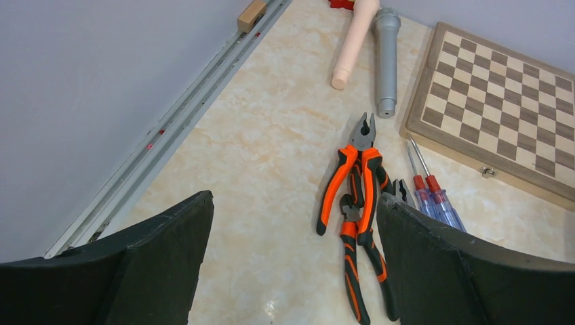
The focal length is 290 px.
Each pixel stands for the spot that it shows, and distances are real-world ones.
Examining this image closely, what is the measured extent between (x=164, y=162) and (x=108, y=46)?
0.156m

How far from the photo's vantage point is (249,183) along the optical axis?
39.9 cm

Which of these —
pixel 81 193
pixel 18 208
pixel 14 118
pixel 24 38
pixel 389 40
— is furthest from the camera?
pixel 389 40

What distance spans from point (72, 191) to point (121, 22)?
0.221 meters

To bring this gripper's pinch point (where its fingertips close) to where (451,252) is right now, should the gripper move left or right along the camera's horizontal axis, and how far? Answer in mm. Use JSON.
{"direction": "right", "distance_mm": 43}

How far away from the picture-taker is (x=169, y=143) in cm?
43.7

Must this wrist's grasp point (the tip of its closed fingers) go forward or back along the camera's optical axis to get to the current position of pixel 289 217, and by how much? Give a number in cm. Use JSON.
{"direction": "forward", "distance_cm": 23.6}

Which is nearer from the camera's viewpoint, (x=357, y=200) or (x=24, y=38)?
(x=24, y=38)

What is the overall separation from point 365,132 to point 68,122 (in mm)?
372

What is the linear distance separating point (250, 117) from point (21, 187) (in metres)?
0.281

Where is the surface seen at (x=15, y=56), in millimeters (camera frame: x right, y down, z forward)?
(-237, -91, 249)

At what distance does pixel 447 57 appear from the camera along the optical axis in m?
0.528

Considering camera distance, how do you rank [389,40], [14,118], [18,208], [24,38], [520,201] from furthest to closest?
1. [389,40]
2. [520,201]
3. [18,208]
4. [14,118]
5. [24,38]

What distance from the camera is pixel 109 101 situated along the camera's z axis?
0.366 meters

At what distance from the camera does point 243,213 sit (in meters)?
0.380

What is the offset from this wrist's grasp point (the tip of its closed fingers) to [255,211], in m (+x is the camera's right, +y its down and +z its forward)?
(-0.048, 0.045, 0.234)

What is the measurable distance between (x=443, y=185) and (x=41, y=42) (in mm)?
506

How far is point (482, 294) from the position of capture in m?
0.066

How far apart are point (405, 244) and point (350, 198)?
0.285 m

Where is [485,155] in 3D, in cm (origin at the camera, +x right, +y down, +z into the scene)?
(29.4, -1.1, 44.2)

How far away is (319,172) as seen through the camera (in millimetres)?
420

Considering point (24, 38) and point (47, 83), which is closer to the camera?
point (24, 38)

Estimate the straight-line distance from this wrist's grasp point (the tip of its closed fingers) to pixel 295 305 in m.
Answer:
0.241

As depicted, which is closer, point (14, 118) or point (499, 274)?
point (499, 274)

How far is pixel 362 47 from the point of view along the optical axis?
54.8 cm

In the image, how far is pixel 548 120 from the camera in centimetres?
48.9

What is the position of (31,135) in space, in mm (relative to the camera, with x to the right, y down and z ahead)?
(-263, -27, 292)
